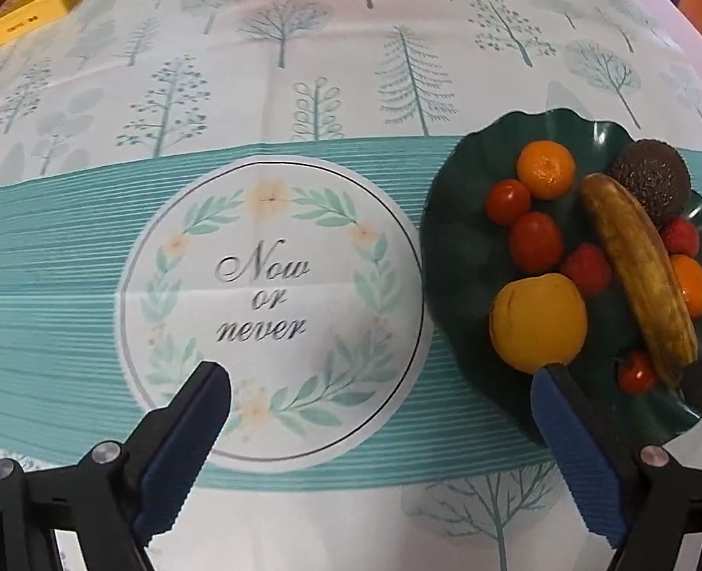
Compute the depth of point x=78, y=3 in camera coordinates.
Roughly 16.4 in.
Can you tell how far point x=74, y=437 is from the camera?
Roughly 8.4 in.
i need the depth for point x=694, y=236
Roughly 8.5 in.
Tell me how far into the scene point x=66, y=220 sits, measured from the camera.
Roughly 10.7 in.
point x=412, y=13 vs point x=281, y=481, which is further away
Point x=412, y=13.
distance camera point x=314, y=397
Roughly 8.9 in.
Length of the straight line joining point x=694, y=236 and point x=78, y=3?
Roughly 31.2 in.
